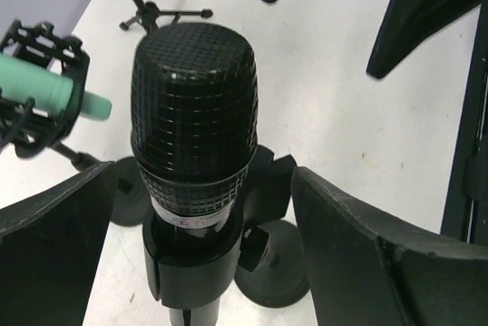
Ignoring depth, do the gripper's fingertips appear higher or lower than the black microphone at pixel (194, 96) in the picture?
Lower.
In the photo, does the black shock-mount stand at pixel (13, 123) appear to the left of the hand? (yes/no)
Yes.
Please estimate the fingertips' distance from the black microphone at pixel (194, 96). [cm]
5.1 centimetres.
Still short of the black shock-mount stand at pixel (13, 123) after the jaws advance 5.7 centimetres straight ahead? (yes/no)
Yes.
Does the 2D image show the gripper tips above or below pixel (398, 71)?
Below.
